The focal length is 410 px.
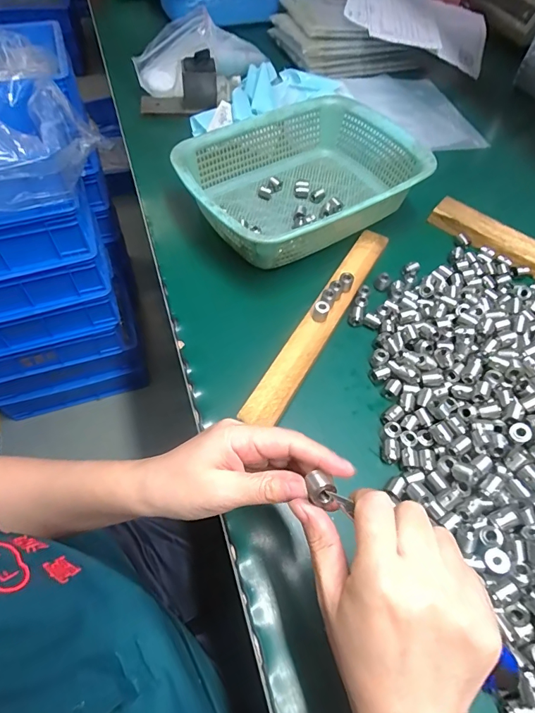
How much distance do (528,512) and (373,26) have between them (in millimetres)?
860

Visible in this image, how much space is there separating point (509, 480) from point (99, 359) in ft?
3.198

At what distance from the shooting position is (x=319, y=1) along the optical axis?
0.828m

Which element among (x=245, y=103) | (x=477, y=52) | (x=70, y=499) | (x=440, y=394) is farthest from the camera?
(x=477, y=52)

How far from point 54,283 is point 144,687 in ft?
2.570

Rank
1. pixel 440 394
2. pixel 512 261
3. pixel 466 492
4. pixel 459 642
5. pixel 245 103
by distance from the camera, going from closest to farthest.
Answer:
pixel 459 642 → pixel 466 492 → pixel 440 394 → pixel 512 261 → pixel 245 103

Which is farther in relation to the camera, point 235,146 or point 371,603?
point 235,146

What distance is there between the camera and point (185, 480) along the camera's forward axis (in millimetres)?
253

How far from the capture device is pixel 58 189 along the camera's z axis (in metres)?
0.678

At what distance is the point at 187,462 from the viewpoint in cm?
25.5

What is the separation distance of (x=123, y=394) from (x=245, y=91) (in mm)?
874

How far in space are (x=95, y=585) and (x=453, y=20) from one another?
43.28 inches

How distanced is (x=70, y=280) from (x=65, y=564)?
28.32 inches

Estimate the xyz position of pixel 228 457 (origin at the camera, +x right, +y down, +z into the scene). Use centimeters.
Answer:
(-2.4, 6.3, 25.4)

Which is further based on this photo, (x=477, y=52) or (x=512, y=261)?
(x=477, y=52)

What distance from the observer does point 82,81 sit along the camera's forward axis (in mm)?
2225

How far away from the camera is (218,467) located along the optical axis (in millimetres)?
255

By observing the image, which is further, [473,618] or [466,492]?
[466,492]

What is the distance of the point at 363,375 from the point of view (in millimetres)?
433

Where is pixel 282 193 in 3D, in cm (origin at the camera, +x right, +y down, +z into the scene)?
(2.1, -23.6, 59.3)

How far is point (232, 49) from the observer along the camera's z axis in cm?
70.0

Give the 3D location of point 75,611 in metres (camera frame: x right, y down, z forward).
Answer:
(-0.109, 0.145, 0.230)

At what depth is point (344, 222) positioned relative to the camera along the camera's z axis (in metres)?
0.485
